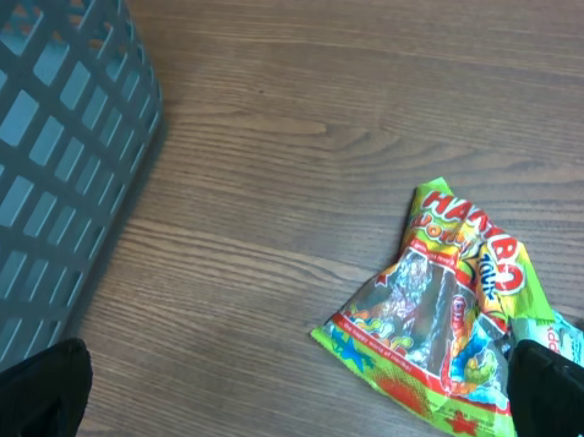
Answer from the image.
Give the depth of the grey basket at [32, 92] relative to the camera.
A. 33.9 inches
B. 7.7 inches
C. 16.2 inches
B.
by how far is the grey basket above or below the gripper axis in the wrist cam image
A. up by 1.7 inches
B. down by 1.7 inches
A.
Fingertips to the candy bag at [416, 334]: how far?
A. 0.9 inches
B. 3.8 inches
C. 7.7 inches
D. 1.8 inches
C.
teleop check: sideways distance from claw to the grey basket?
A. left by 5.1 inches
B. right by 5.1 inches
A.
